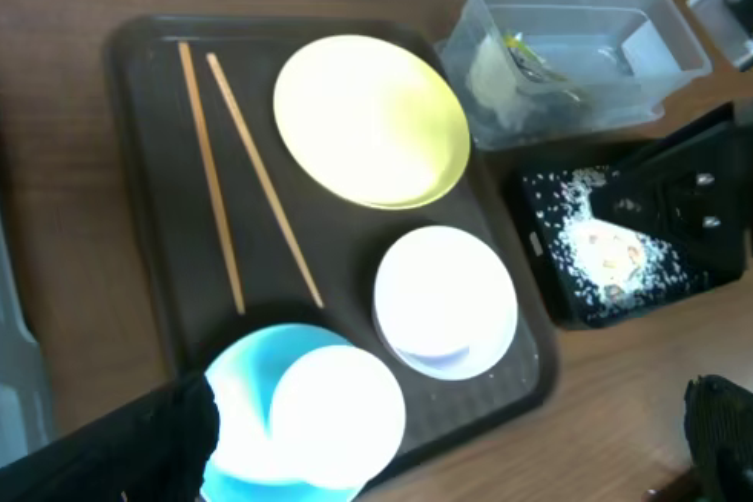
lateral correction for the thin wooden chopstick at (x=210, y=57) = Left
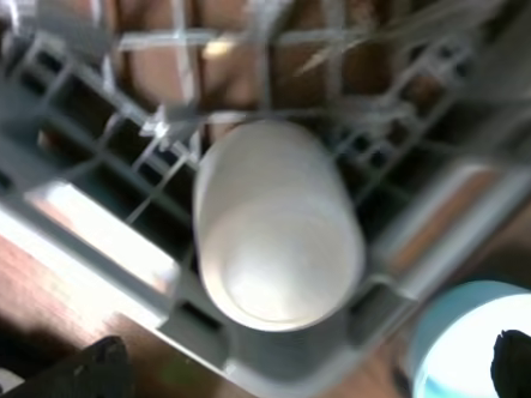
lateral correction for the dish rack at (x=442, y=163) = Right
